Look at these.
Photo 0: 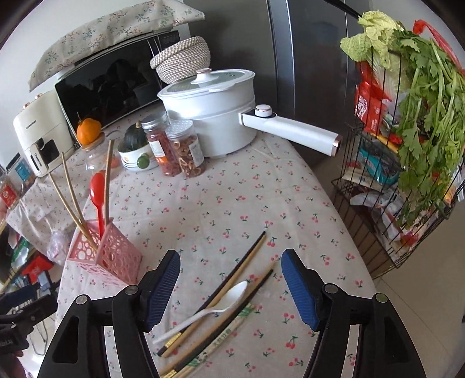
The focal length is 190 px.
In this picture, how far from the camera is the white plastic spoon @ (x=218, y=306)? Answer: Close to 21.1 centimetres.
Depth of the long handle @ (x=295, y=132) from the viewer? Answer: Roughly 31.0 centimetres from the viewpoint.
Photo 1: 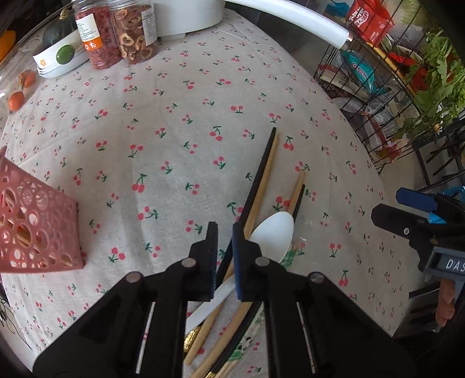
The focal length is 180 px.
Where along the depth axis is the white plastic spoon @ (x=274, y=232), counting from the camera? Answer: Roughly 12.7 centimetres.
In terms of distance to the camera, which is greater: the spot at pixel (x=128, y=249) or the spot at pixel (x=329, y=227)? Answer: The spot at pixel (x=329, y=227) is further away.
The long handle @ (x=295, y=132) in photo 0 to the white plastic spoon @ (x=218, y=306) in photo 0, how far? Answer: The distance is about 30.6 centimetres.
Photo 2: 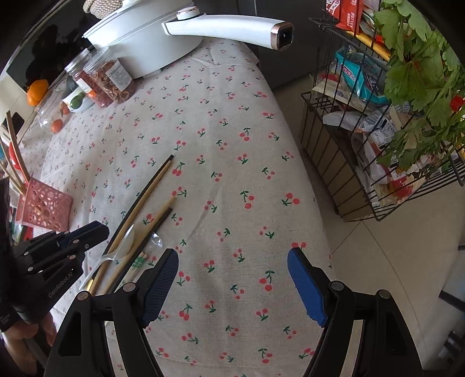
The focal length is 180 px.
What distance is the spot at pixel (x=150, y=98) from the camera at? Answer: The spot at pixel (x=150, y=98) sits about 24.4 centimetres away.
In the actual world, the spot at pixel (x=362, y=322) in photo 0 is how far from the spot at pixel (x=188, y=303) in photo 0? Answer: I'd say 22.9 centimetres.
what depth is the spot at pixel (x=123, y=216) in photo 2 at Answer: Estimated at 19.1 centimetres.
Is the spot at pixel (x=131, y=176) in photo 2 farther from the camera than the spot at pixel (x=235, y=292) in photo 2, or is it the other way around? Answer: Probably the spot at pixel (x=131, y=176) in photo 2.
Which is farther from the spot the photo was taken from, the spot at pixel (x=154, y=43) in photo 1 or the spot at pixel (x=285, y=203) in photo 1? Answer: The spot at pixel (x=154, y=43) in photo 1 is more distant.
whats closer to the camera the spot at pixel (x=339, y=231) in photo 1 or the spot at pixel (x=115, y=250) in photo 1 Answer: The spot at pixel (x=115, y=250) in photo 1 is closer to the camera.
